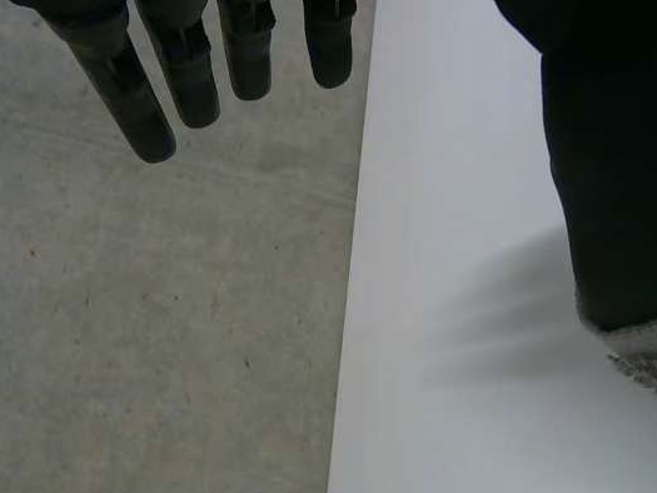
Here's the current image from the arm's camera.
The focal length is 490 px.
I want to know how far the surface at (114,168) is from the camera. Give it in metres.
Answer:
0.521
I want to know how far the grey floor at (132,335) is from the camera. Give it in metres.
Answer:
0.476
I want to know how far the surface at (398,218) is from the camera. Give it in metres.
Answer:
0.460
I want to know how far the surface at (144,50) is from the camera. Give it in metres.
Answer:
0.570
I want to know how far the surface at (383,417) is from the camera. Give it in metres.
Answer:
0.402
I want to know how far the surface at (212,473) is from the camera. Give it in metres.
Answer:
0.461
